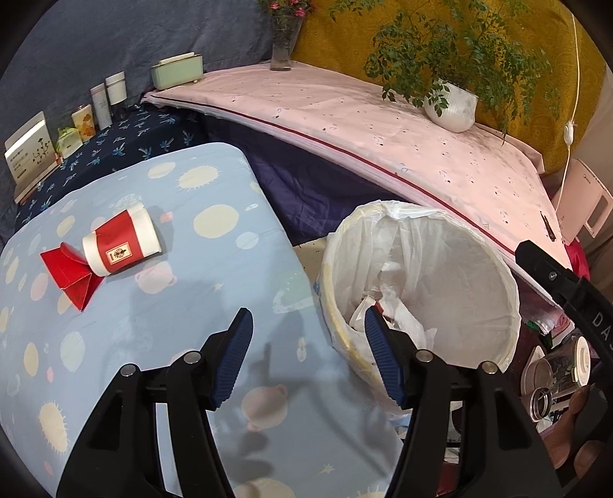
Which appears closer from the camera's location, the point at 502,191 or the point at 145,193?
the point at 145,193

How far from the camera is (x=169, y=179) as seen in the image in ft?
1.007

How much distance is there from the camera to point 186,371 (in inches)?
2.54

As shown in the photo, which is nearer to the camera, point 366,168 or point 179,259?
point 179,259

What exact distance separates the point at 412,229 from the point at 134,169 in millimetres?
471

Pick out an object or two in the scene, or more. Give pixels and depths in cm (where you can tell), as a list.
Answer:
- light blue spotted cloth (161,337): 16.9 cm
- folded red carton (72,273)
- trash bin (478,268): 26.9 cm

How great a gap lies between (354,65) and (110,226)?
1074 millimetres

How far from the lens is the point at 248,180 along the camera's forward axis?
0.320 metres

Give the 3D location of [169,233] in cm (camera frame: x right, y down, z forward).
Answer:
(-16.0, -1.8, 24.1)

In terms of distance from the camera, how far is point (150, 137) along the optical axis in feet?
1.730

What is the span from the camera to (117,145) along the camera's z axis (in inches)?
18.04

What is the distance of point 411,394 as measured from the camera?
6.0 cm

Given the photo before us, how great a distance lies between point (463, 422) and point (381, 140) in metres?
0.403

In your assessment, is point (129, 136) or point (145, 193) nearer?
point (145, 193)

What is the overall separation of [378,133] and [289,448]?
0.479 metres

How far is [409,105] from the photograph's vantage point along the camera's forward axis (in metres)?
0.607

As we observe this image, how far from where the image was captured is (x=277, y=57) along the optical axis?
78.5 centimetres

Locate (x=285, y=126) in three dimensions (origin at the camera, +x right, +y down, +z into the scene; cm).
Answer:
(-3.9, -21.8, 38.0)
